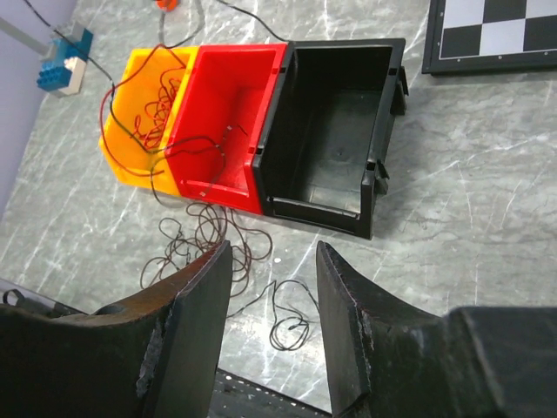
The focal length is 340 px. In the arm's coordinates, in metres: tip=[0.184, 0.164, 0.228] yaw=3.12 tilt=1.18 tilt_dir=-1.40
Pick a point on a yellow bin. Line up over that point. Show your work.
Yellow bin: pixel (142, 108)
Going straight down, the gripper lands at: (376, 277)
Gap right in the image ≈ -0.299 m
Gap up in the image ≈ 0.239 m
Image right, in the arm's axes = (cos(yaw), sin(yaw)) = (cos(3.12), sin(3.12)) = (-1.000, 0.022)
Image up, in the arm's axes = (-sin(yaw), cos(yaw)) = (-0.022, -1.000)
Move = gap right × image right + gap up × image up = -0.299 × (-1.000, 0.022) + 0.239 × (-0.022, -1.000) = (0.294, -0.246) m
Goal = tip + move = (0.184, 0.164) + (0.294, -0.246) = (0.478, -0.082) m
Distance to move = √(0.294² + (-0.246)²) = 0.383 m
Already lined up (within 0.02 m)? 0.383 ≥ 0.02, so no
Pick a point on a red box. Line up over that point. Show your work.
Red box: pixel (232, 80)
Going straight down, the gripper lands at: (376, 277)
Gap right in the image ≈ -0.163 m
Gap up in the image ≈ 0.257 m
Image right, in the arm's axes = (cos(yaw), sin(yaw)) = (cos(3.12), sin(3.12)) = (-1.000, 0.022)
Image up, in the arm's axes = (-sin(yaw), cos(yaw)) = (-0.022, -1.000)
Move = gap right × image right + gap up × image up = -0.163 × (-1.000, 0.022) + 0.257 × (-0.022, -1.000) = (0.157, -0.261) m
Goal = tip + move = (0.184, 0.164) + (0.157, -0.261) = (0.341, -0.097) m
Distance to move = √(0.157² + (-0.261)²) = 0.305 m
Already lined up (within 0.02 m)? 0.305 ≥ 0.02, so no
